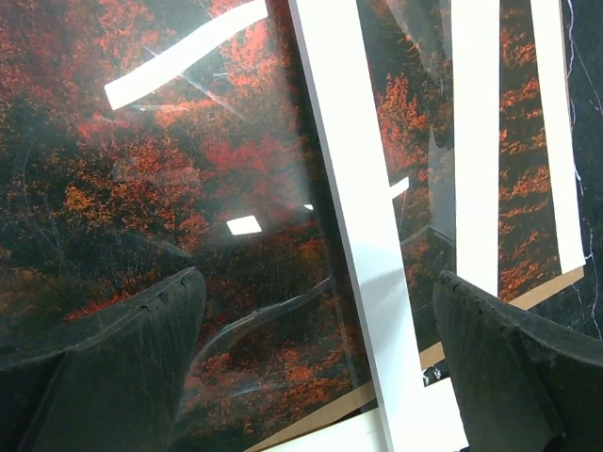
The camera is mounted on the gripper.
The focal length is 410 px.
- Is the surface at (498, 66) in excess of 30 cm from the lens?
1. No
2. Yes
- 1
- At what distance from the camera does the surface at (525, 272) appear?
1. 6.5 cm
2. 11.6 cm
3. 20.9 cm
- 3
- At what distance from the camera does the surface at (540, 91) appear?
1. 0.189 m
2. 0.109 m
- 1
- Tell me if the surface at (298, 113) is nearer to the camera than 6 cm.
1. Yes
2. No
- 2
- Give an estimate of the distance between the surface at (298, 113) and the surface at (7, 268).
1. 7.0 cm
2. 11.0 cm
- 2
